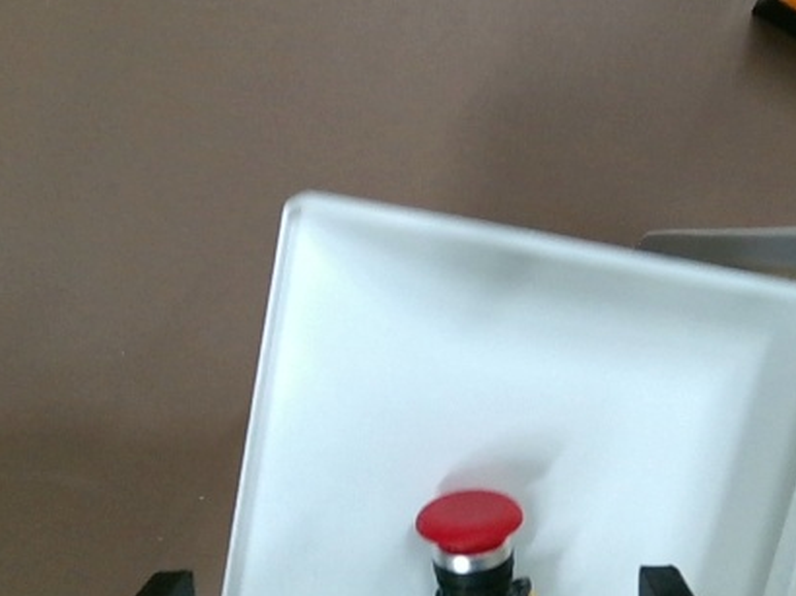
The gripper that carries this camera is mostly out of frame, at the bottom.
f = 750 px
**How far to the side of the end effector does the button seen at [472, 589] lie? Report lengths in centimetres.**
1.4 centimetres right.

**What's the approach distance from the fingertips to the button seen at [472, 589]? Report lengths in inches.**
3.5 inches.

